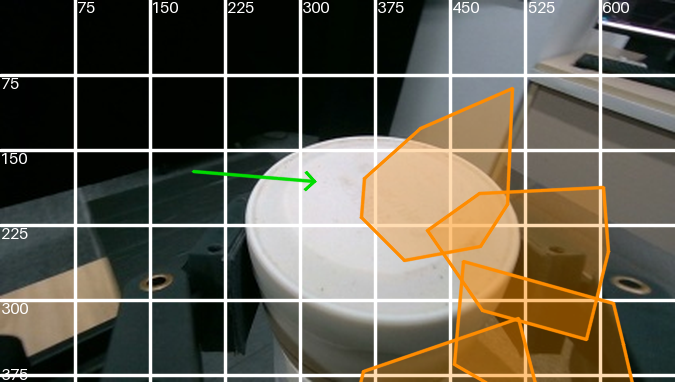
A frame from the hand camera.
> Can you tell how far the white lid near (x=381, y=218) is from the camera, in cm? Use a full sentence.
From where the picture was taken, the white lid near (x=381, y=218) is about 7 centimetres away.
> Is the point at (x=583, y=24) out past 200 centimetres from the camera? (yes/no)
No
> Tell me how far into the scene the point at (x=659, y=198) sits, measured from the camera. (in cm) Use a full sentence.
The point at (x=659, y=198) sits 100 centimetres from the camera.
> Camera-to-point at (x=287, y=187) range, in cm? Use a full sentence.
Seen from the camera, the point at (x=287, y=187) lies at a depth of 8 centimetres.
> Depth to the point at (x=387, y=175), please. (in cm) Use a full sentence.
The camera sees the point at (x=387, y=175) at a depth of 8 centimetres.
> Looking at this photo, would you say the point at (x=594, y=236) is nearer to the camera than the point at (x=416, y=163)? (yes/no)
No
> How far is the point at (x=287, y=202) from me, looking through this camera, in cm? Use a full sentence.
The point at (x=287, y=202) appears at a camera distance of 8 centimetres.
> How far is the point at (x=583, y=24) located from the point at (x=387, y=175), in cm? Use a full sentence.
Between the point at (x=583, y=24) and the point at (x=387, y=175), the distance is 150 centimetres.
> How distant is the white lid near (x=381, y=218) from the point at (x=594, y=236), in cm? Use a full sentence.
Going straight from the point at (x=594, y=236) to the white lid near (x=381, y=218) covers 192 centimetres.
